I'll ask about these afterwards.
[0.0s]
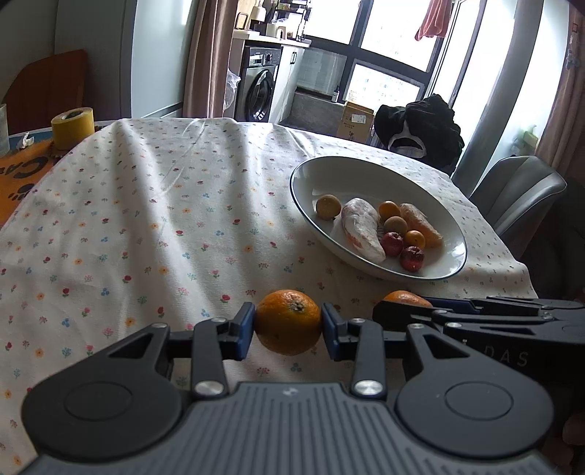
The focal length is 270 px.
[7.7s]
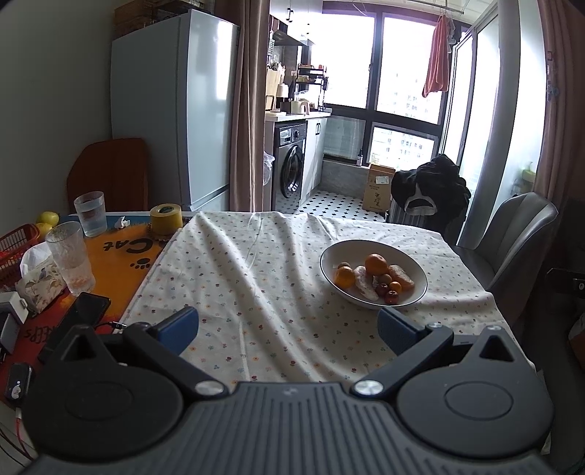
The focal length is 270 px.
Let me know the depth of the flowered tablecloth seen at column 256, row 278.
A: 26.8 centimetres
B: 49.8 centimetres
B
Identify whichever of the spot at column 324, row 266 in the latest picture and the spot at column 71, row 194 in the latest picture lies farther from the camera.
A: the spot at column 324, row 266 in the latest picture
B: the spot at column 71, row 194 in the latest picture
B
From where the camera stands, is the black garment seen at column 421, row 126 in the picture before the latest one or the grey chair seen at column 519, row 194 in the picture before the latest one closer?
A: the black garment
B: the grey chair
B
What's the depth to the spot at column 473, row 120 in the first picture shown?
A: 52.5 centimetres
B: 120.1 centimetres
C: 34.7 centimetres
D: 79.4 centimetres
B
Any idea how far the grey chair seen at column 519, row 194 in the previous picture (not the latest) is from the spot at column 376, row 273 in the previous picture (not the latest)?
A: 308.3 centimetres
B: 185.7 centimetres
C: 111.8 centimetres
C
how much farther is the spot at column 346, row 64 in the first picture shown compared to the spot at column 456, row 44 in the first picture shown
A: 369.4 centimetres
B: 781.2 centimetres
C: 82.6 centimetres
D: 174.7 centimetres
C
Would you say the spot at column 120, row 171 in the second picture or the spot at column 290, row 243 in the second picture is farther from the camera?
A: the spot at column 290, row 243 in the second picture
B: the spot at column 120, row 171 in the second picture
B
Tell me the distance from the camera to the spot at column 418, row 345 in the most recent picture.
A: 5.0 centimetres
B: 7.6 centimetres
B
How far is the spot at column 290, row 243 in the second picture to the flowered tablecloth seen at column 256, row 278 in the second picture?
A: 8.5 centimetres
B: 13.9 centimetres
B
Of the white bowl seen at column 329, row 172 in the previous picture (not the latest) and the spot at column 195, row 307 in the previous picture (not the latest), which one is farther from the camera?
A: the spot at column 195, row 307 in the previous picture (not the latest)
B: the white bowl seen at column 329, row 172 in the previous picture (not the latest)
B
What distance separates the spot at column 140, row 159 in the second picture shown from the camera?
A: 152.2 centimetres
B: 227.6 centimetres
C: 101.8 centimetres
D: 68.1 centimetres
C
